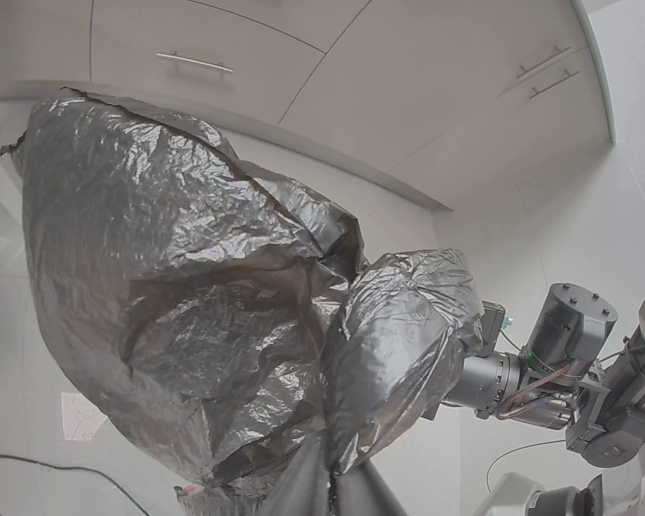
The spot at (399, 466) lies at roughly 61.0 cm from the camera.
The estimated depth of the spot at (335, 122) from the camera is 62.9 cm.
The distance from the camera to the spot at (328, 181) is 82.5 cm.
Seen from the camera, of the spot at (308, 90) and the spot at (522, 271) the further one is the spot at (522, 271).
The spot at (311, 174) is at a depth of 79.5 cm.
The spot at (399, 466) and the spot at (328, 181) sit about 92.9 cm from each other.
The camera is separated from the spot at (507, 490) by 21.4 cm.
